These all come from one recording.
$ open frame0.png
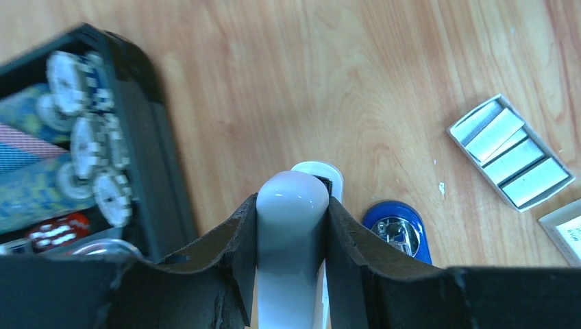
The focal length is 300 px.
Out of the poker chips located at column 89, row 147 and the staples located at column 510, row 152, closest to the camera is the staples.
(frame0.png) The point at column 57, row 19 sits 24.1 centimeters from the camera.
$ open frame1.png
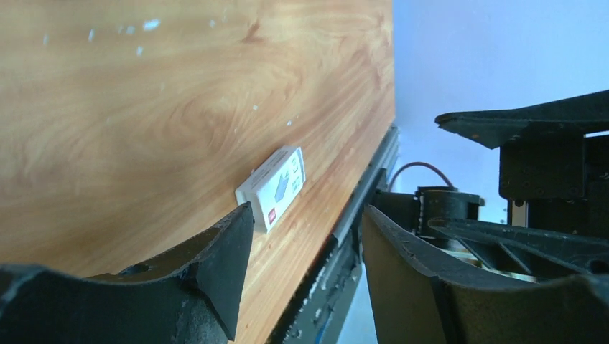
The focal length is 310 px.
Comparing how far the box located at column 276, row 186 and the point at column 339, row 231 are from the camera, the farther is the point at column 339, row 231.
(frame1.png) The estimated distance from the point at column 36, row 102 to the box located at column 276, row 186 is 12.2 centimeters.
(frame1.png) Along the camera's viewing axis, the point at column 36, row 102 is 9.2 centimeters out.
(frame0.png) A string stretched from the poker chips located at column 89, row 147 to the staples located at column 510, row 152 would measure 24.4 centimeters.
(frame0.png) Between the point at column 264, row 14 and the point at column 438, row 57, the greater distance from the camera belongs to the point at column 264, row 14.
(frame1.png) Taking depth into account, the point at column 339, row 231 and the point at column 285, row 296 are 14.3 centimeters apart.
